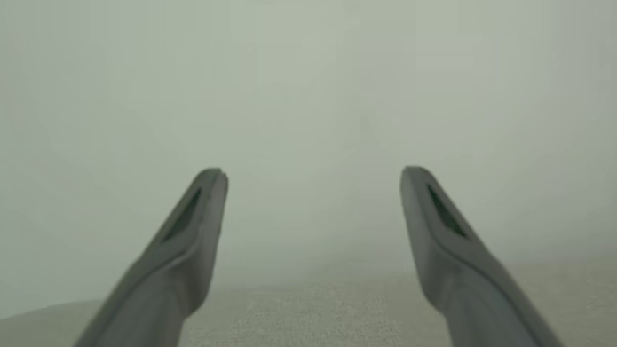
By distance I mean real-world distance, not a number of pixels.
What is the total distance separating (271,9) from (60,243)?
1.457 feet

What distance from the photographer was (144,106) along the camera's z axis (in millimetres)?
567

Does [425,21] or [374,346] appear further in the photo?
[425,21]

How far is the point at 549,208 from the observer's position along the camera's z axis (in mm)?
680

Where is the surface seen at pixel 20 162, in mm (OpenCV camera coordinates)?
(-388, -13, 582)

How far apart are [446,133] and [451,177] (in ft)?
0.224

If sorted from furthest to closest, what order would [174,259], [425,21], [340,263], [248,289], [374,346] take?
[340,263]
[425,21]
[248,289]
[374,346]
[174,259]

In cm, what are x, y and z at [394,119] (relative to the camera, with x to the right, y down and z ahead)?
(11.8, -7.3, 60.3)

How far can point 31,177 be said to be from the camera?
59.2 centimetres

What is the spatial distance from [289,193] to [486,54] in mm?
329

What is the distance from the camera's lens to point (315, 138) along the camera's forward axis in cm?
60.3

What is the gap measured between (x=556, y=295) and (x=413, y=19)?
0.355 meters

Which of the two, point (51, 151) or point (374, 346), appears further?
point (51, 151)

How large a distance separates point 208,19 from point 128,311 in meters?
0.518

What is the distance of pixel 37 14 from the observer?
51.4cm

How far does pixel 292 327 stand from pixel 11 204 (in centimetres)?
47.8

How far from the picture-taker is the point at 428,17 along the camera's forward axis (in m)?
0.554

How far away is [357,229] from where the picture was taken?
2.178 feet

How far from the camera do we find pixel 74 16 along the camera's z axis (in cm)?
51.8

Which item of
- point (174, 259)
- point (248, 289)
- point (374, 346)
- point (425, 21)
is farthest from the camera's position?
point (425, 21)

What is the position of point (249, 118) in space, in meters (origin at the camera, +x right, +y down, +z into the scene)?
(-0.080, -0.072, 0.585)

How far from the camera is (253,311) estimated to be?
37.7 centimetres

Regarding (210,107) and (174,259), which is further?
(210,107)
